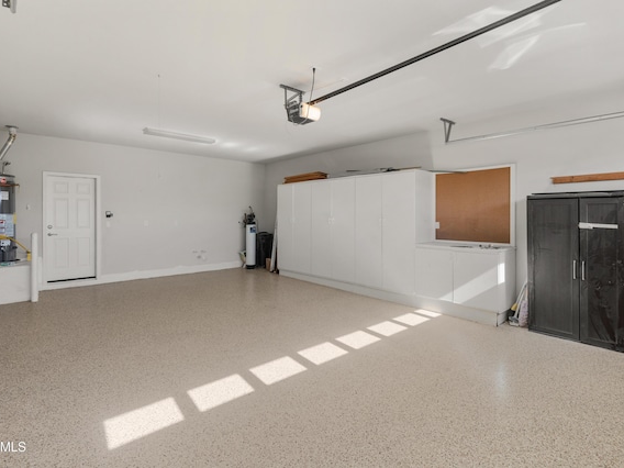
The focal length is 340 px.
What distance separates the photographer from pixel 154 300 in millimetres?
5319

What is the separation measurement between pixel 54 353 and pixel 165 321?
124cm

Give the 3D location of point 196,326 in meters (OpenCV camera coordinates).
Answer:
(-1.40, 1.12, 4.09)

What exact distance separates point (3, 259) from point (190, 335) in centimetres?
367

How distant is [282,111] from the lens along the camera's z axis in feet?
14.9

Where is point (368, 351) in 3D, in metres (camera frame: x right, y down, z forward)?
(0.56, 1.17, 3.46)

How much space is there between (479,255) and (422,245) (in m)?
0.81

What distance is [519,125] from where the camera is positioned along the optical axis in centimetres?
466

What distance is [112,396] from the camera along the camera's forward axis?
2.48m

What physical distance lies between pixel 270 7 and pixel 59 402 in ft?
10.2

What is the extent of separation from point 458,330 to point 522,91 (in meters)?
2.79

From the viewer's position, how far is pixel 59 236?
6140mm

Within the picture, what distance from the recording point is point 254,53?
9.68ft

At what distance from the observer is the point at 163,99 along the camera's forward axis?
4.08m

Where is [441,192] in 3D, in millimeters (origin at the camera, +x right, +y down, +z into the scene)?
(2021, -647, 5499)

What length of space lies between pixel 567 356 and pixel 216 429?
3.33 metres

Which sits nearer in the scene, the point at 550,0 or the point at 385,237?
the point at 550,0

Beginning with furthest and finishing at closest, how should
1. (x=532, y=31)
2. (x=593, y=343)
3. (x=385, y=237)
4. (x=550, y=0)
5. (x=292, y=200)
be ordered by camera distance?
(x=292, y=200)
(x=385, y=237)
(x=593, y=343)
(x=532, y=31)
(x=550, y=0)

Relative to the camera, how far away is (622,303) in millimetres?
3591

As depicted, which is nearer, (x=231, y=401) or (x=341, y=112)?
(x=231, y=401)

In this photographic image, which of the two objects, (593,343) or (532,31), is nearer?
(532,31)

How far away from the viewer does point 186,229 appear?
7.74m

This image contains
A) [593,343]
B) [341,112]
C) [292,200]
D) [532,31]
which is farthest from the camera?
[292,200]
